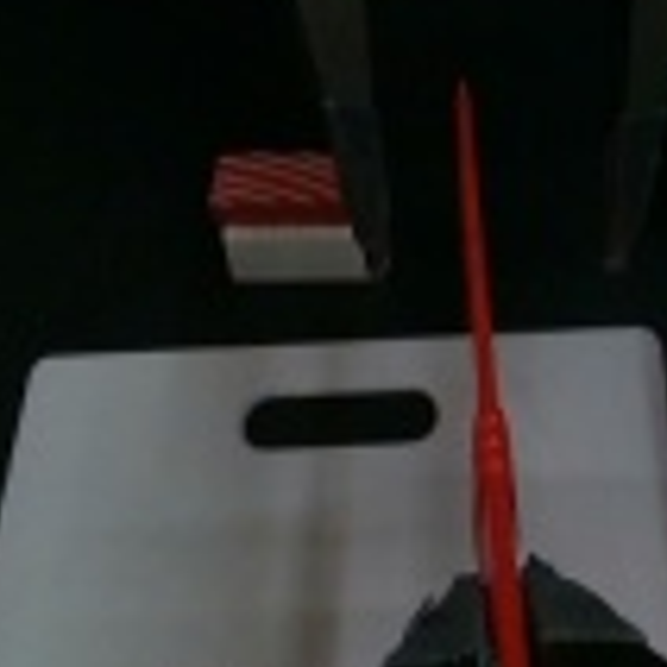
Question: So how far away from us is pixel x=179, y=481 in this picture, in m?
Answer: roughly 0.413 metres

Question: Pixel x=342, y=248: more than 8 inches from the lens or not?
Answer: yes

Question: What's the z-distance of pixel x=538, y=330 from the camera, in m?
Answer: roughly 0.434 metres

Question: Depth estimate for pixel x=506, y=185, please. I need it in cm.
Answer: roughly 48.4 centimetres

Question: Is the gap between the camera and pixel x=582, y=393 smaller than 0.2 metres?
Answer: no

